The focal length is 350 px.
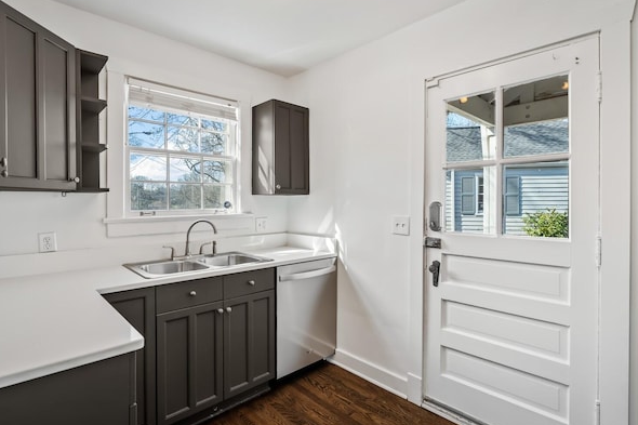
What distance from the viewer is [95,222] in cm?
219

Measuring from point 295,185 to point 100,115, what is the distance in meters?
1.49

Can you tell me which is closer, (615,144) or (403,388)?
(615,144)

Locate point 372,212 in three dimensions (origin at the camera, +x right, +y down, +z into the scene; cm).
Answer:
(39, 0, 260)

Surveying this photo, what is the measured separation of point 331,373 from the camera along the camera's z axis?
2.71 m

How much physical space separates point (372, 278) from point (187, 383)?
1391mm

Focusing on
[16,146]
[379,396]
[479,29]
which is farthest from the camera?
[379,396]

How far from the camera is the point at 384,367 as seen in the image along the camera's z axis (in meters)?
2.55

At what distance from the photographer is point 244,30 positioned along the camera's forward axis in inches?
94.8

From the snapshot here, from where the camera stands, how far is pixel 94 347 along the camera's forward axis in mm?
1017

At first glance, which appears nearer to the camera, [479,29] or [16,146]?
[16,146]

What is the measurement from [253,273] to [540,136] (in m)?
1.83

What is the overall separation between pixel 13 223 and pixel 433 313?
2.52 m

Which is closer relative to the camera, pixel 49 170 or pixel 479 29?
pixel 49 170

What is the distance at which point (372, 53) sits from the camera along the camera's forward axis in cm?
260

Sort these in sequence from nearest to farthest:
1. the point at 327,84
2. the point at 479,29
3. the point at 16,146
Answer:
1. the point at 16,146
2. the point at 479,29
3. the point at 327,84

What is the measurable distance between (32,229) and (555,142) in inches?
113

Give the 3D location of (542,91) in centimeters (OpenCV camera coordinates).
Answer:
(116, -63, 186)

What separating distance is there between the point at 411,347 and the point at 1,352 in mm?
2127

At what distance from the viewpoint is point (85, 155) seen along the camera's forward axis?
208 cm

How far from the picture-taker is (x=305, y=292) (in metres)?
2.64

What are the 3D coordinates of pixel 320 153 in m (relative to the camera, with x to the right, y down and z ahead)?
(0.01, -0.51, 3.00)

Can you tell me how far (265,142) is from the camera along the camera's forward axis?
9.55 feet
